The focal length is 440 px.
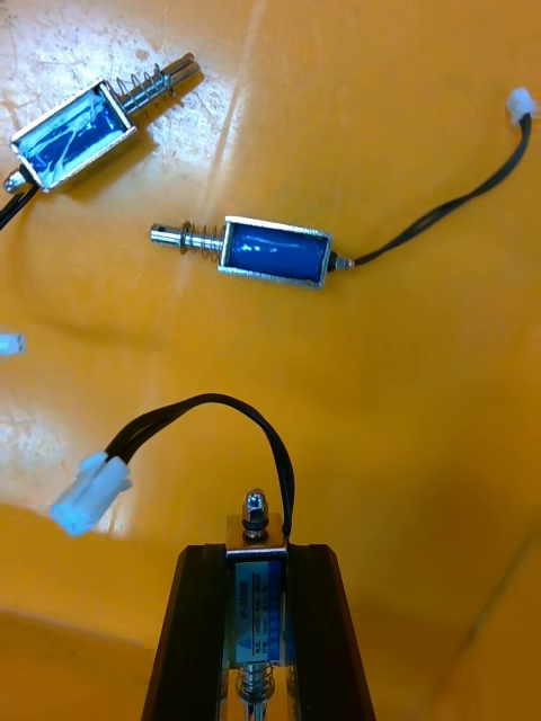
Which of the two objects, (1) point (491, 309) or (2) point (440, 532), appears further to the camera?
(2) point (440, 532)

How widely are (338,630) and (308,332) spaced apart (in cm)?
8.8

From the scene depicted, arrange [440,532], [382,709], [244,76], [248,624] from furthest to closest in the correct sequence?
1. [382,709]
2. [440,532]
3. [244,76]
4. [248,624]

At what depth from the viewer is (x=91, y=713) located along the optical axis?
0.160 m

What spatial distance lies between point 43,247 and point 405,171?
114 millimetres

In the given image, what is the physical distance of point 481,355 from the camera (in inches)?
5.79

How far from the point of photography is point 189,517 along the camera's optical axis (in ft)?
0.547

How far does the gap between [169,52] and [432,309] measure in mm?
109

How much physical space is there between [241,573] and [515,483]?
117mm

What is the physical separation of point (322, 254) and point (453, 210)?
4.4 centimetres

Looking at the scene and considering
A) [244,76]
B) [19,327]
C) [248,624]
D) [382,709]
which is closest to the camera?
[248,624]

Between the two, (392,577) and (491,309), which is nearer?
(491,309)

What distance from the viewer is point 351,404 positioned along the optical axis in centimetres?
15.3

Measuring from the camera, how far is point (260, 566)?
0.314 ft

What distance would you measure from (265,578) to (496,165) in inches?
5.11

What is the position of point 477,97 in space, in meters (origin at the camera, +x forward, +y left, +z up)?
(0.125, -0.062, 0.072)

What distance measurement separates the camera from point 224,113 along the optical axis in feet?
0.417

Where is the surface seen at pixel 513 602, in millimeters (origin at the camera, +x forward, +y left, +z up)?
(167, -97, -97)

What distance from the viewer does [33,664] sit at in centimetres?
16.8

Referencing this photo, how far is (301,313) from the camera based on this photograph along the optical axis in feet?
0.472

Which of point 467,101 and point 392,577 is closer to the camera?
point 467,101

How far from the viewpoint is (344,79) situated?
0.124 m

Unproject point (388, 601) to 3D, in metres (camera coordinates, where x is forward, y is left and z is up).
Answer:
(0.177, -0.052, -0.101)
